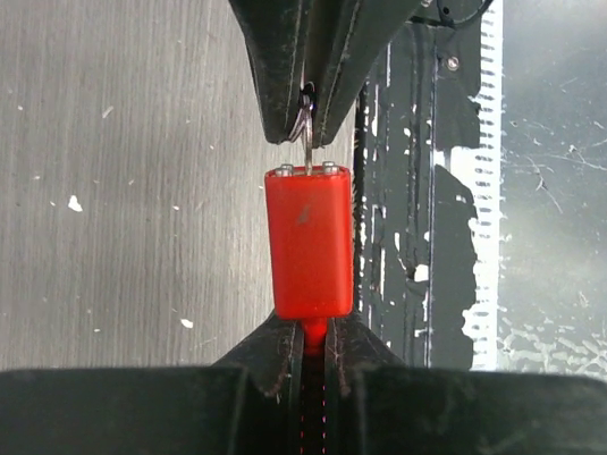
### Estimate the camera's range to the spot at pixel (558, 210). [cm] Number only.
39.5

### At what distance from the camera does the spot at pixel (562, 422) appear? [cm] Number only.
3.1

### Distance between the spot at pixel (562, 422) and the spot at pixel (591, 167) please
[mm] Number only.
460

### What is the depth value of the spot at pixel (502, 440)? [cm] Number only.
3.0

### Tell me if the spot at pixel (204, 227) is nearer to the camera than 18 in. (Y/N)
Y

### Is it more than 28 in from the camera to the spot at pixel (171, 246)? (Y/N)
N

